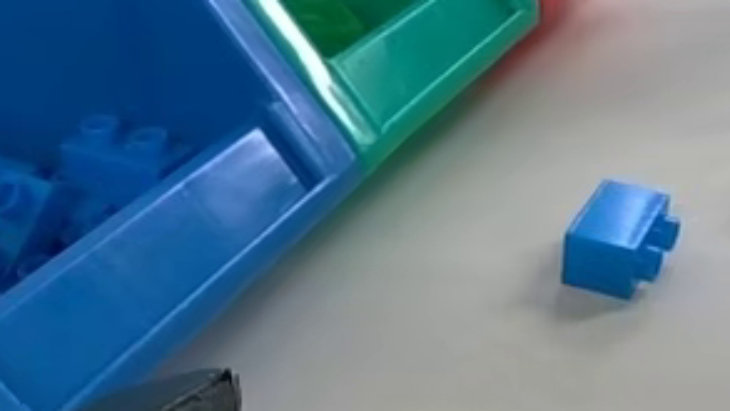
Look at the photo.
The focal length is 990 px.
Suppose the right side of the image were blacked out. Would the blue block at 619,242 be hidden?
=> yes
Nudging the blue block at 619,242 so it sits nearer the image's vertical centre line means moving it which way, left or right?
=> left
